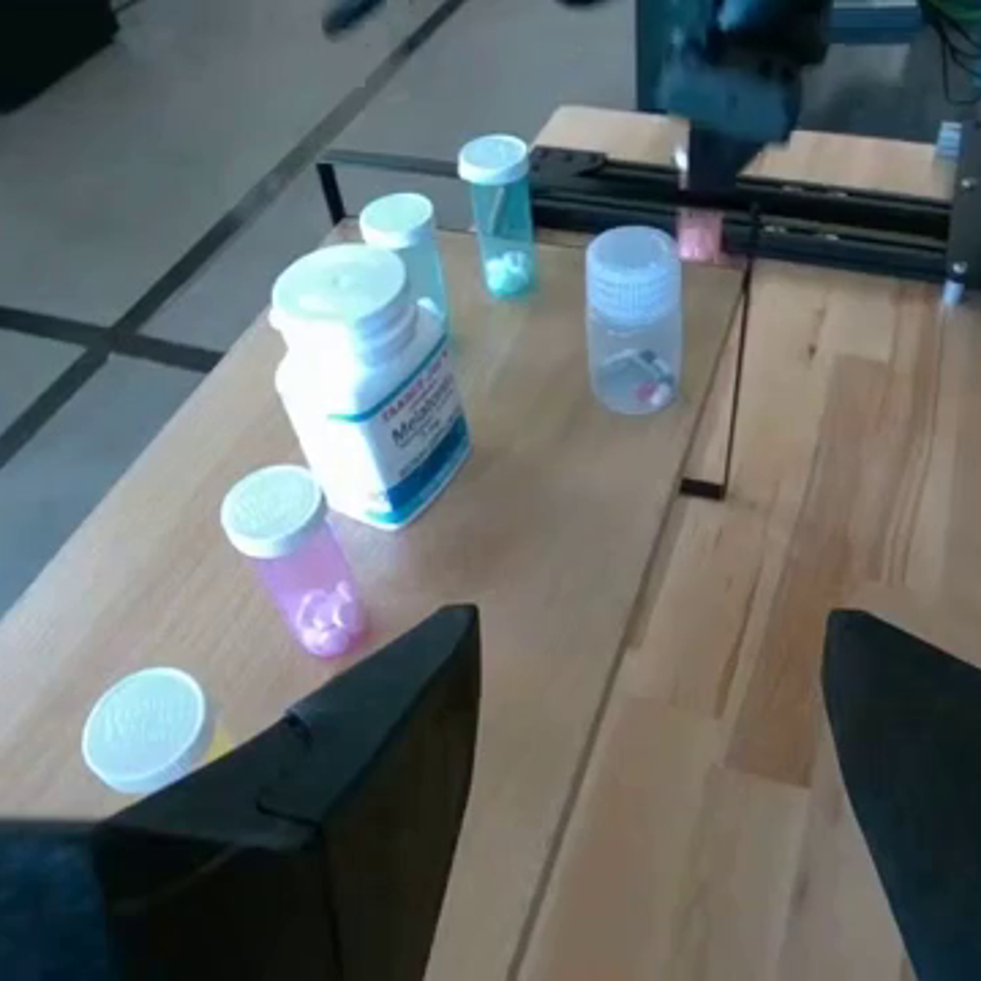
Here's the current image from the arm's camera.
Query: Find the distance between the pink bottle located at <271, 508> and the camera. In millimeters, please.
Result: Depth: 226 millimeters.
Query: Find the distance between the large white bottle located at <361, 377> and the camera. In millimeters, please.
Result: Depth: 251 millimeters.
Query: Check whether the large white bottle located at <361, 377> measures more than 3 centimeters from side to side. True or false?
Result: True.
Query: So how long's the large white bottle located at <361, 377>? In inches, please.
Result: I'd say 3.4 inches.
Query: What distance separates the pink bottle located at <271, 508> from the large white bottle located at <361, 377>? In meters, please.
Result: Best guess: 0.048 meters.
